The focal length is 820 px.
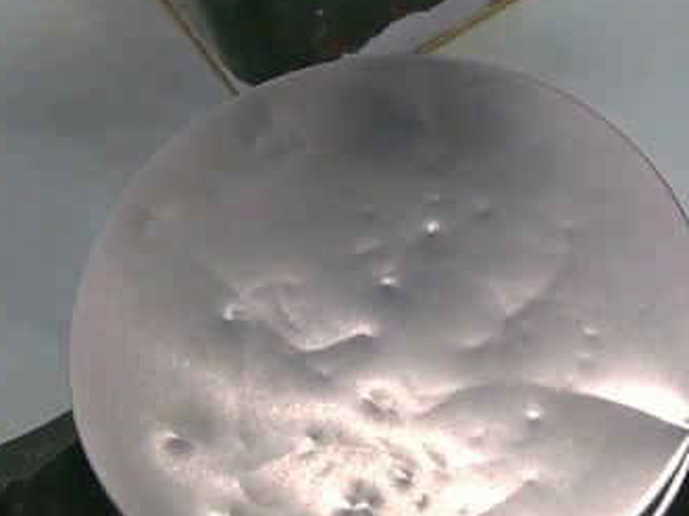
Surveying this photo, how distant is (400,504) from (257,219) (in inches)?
1.64

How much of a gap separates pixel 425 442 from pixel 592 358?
0.022 metres

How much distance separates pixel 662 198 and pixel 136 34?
164 millimetres

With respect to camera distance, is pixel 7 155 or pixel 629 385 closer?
pixel 629 385

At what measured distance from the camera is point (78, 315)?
106 mm

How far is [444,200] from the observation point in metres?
0.106

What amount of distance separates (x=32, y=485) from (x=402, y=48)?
5.49 inches

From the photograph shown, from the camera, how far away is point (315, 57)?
0.185 m

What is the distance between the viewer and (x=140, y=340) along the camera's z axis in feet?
0.337

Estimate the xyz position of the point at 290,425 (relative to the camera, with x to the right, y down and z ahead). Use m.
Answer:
(-0.006, 0.020, 0.095)

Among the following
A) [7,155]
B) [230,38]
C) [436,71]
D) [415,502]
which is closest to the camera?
[415,502]

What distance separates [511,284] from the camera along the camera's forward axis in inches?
3.89

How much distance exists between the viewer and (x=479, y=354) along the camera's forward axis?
95mm

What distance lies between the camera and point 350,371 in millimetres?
97

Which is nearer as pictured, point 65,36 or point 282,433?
point 282,433

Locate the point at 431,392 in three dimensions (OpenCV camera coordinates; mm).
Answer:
(10, 16, 94)

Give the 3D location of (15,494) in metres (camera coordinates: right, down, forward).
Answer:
(-0.037, 0.027, 0.094)

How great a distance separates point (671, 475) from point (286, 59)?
12.7 centimetres

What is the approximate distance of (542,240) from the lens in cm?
10.1

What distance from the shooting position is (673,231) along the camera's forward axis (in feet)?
0.327

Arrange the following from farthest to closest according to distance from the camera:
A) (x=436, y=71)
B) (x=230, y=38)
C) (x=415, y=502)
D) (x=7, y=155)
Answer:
(x=7, y=155) → (x=230, y=38) → (x=436, y=71) → (x=415, y=502)

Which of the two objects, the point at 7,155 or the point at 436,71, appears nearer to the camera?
the point at 436,71
